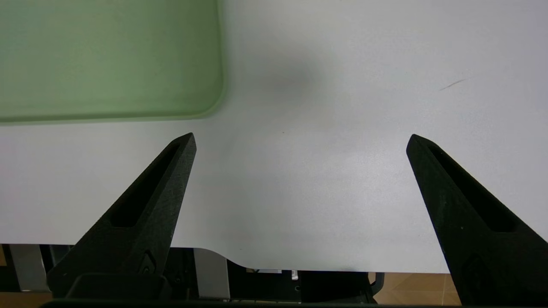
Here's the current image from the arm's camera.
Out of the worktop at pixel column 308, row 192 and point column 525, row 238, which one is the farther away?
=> the worktop at pixel column 308, row 192
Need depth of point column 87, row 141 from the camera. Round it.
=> 28 cm
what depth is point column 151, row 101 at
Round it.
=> 27 cm
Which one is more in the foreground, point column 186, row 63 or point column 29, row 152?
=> point column 186, row 63
